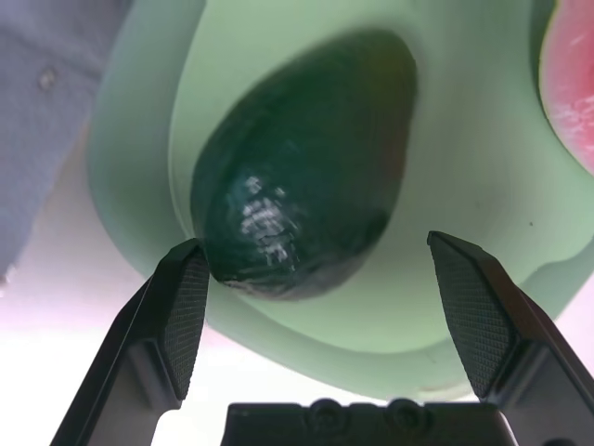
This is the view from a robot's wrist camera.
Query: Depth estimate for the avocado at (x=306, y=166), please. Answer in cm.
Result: ~10.7 cm
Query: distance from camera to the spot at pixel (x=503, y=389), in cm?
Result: ~7.8 cm
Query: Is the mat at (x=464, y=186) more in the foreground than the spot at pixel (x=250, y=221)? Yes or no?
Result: no
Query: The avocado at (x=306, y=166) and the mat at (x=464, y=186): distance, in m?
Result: ~0.080 m
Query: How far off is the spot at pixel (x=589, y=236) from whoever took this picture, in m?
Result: ~0.160 m
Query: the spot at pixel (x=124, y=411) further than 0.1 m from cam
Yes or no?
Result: no
